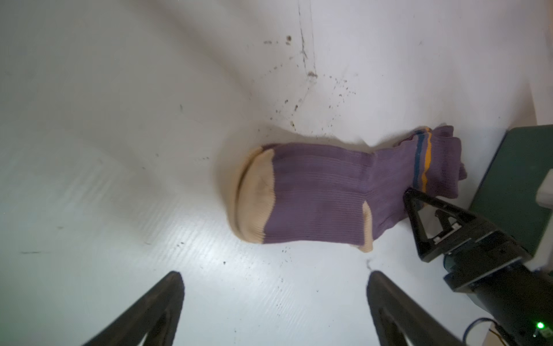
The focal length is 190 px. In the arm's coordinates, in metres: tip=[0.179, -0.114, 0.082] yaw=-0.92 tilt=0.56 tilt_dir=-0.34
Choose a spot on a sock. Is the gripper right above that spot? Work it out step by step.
Sock: at (317, 192)
Spot straight below the gripper: (232, 223)
Error right in the image ≈ 0.078 m
Error up in the image ≈ 0.018 m
Image right, in the arm's axes = (cos(yaw), sin(yaw)) = (cos(-0.92), sin(-0.92)) = (0.606, -0.796)
Image up, in the arm's axes = (-sin(yaw), cos(yaw)) = (0.796, 0.606)
Move = error right * image right + error up * image up = 0.078 * (0.606, -0.796) + 0.018 * (0.796, 0.606) = (0.062, -0.051) m
Target = tip + move = (0.179, -0.114) + (0.062, -0.051) = (0.241, -0.165) m
Length of the move = sqrt(0.062^2 + (-0.051)^2) = 0.080 m
Lined up (within 0.02 m)? 0.080 >= 0.02, so no
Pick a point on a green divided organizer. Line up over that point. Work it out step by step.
Green divided organizer: at (504, 201)
Spot straight below the gripper: (232, 223)
Error right in the image ≈ 0.438 m
Error up in the image ≈ -0.032 m, after correcting for the viewing angle (in raw pixels, the point is above the landing spot)
Image right, in the arm's axes = (cos(yaw), sin(yaw)) = (cos(-0.92), sin(-0.92)) = (0.606, -0.796)
Image up, in the arm's axes = (-sin(yaw), cos(yaw)) = (0.796, 0.606)
Move = error right * image right + error up * image up = 0.438 * (0.606, -0.796) + (-0.032) * (0.796, 0.606) = (0.240, -0.368) m
Target = tip + move = (0.179, -0.114) + (0.240, -0.368) = (0.419, -0.482) m
Length of the move = sqrt(0.240^2 + (-0.368)^2) = 0.439 m
Lined up before the move (within 0.02 m)? 0.439 >= 0.02, so no
